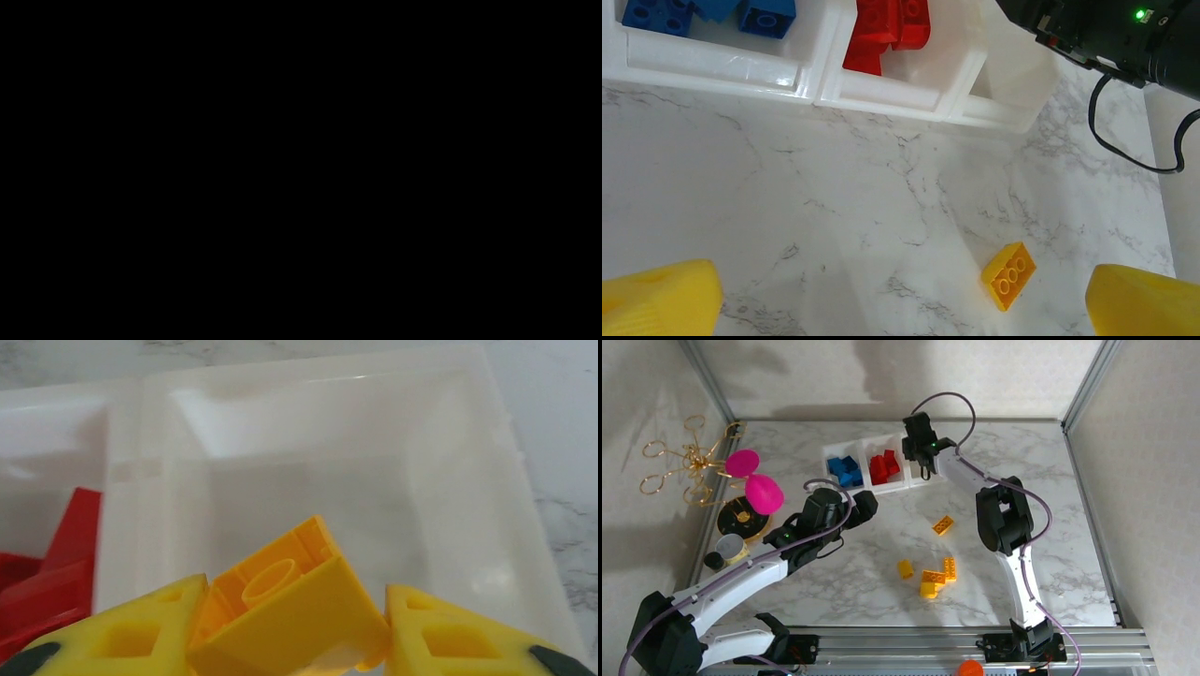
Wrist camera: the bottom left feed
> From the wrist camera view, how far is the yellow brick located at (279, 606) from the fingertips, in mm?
29 millimeters
